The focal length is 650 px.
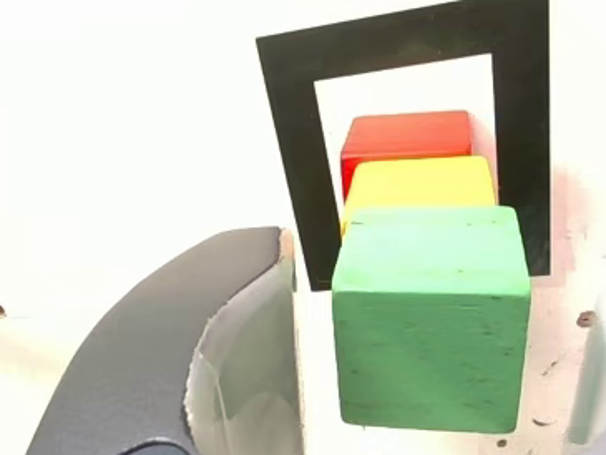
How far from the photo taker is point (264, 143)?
0.835ft

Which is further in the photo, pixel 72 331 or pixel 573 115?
pixel 72 331

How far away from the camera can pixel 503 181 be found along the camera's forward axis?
0.244m

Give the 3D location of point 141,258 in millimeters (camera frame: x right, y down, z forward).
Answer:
(-73, 14, 290)

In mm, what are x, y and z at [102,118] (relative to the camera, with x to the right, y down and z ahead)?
(-80, -43, 262)

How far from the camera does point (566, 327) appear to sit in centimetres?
26.6

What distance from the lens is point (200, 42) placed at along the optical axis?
241 mm

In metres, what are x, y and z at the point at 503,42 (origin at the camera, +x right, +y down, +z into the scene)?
(0.066, -0.061, 0.223)

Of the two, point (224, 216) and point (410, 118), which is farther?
point (224, 216)

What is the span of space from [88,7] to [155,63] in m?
0.030

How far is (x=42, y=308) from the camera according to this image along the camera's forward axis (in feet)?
1.035

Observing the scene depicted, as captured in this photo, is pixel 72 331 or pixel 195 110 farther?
pixel 72 331

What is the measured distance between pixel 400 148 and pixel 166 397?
146 millimetres

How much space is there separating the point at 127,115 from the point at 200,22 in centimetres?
4.9

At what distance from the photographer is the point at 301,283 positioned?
281 mm

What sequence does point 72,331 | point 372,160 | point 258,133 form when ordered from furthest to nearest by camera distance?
point 72,331 → point 258,133 → point 372,160

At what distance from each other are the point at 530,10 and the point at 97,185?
0.587 ft

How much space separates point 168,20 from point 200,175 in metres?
0.059

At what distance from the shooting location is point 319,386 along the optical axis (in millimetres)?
304

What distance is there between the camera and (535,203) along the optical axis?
24.5 centimetres

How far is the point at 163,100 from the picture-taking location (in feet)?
0.833

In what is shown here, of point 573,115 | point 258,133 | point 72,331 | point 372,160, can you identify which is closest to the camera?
point 372,160

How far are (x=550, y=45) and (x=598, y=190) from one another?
0.056 meters
